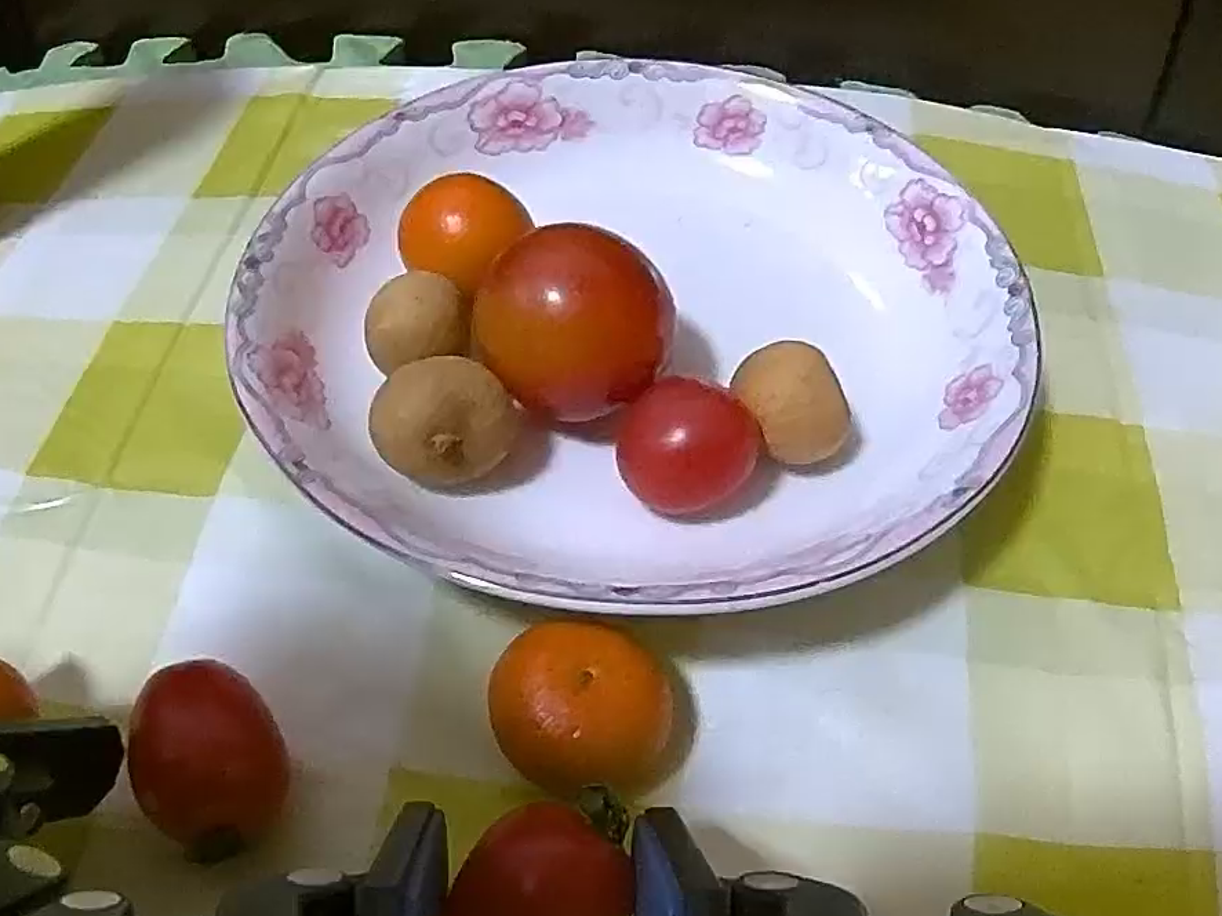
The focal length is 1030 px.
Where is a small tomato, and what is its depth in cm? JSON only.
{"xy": [686, 446], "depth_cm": 20.1}
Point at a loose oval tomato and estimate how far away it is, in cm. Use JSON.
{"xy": [207, 756], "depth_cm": 17.3}
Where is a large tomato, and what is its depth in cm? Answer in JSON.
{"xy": [571, 322], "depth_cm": 20.2}
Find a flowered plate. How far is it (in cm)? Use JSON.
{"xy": [909, 519], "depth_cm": 18.5}
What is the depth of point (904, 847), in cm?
18.0
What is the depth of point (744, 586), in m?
0.178
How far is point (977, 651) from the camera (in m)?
0.201
